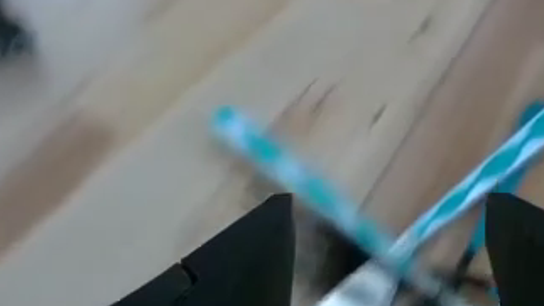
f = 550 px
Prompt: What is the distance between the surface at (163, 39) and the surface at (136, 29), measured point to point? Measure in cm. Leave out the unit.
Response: 1.7

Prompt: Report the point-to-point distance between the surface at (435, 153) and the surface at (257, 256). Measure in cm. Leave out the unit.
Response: 17.6

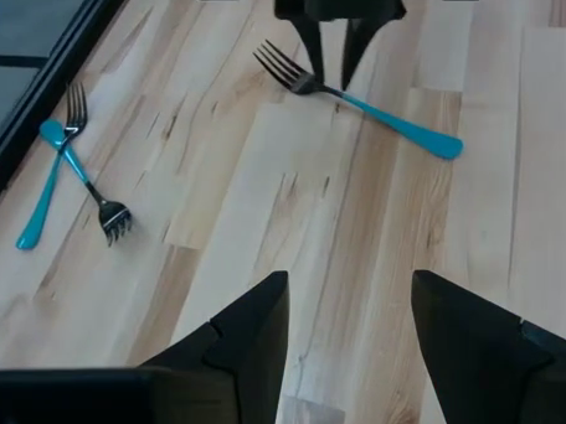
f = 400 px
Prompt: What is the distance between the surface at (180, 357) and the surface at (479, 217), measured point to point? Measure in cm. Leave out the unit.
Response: 26.7

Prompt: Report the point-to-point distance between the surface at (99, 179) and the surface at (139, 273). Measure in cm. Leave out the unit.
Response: 11.1

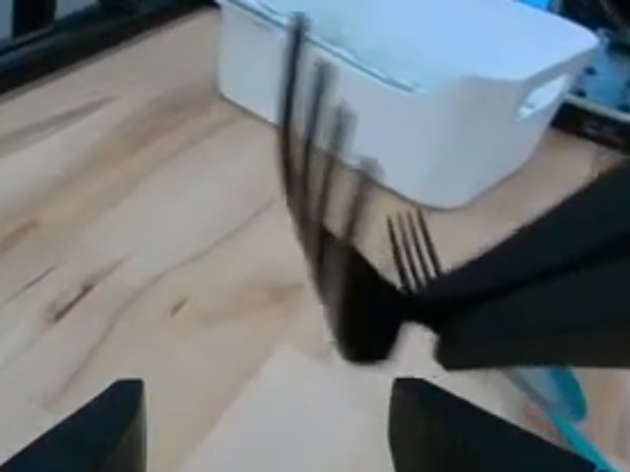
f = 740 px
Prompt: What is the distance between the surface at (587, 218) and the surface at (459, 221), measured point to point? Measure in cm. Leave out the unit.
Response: 29.8

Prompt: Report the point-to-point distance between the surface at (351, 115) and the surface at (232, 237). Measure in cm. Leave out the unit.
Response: 10.6

